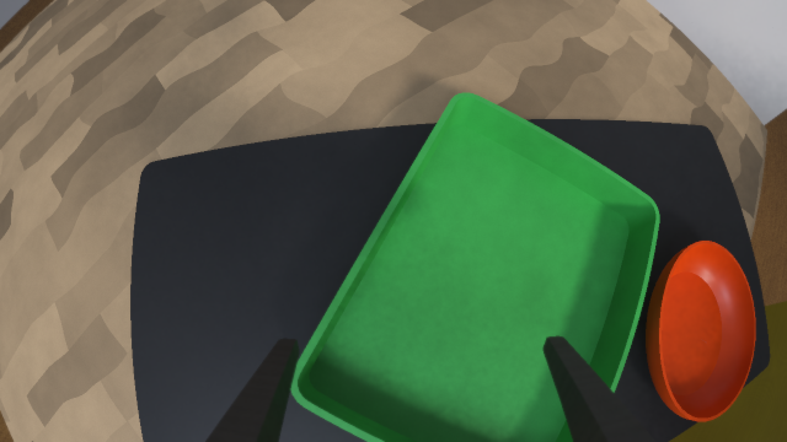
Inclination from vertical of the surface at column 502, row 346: 90°
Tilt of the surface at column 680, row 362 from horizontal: 0°
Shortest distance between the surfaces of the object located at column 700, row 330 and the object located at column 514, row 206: 1.7 centimeters
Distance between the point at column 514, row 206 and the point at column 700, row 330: 17.9 centimeters
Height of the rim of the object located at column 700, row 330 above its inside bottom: 2.6 centimeters
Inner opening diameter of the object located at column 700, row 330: 11.9 centimeters
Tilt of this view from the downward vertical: 19°
